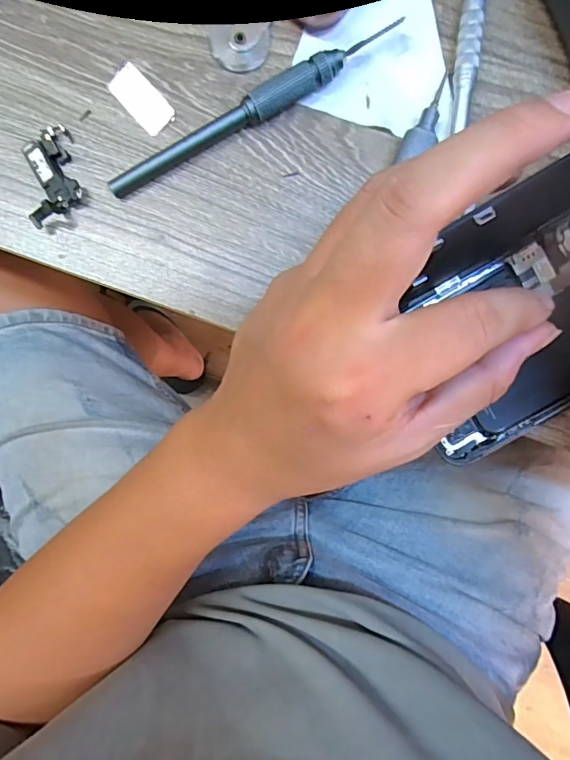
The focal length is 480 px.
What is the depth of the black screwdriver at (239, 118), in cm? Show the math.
Opposite edges: (113, 196), (403, 16)
Actual span across the line of sight ≈ 15.5 cm
Span in pixels = √((403 − 113)² + (196 − 16)²) = 341 px
Depth = focal length × actual span / span in pixels = 480 × 15.5 / 341 = 21.8 cm
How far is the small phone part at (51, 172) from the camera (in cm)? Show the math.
Opposite edges: (48, 125), (57, 215)
Actual span across the line of sight ≈ 4.1 cm
Span in pixels = √((57 − 48)² + (215 − 125)²) = 90 px
Depth = focal length × actual span / span in pixels = 480 × 4.1 / 90 = 21.9 cm
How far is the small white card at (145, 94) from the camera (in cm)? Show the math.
Opposite edges: (116, 73), (166, 126)
Actual span across the line of sight ≈ 3.4 cm
Span in pixels = √((166 − 116)² + (126 − 73)²) = 73 px
Depth = focal length × actual span / span in pixels = 480 × 3.4 / 73 = 22.4 cm
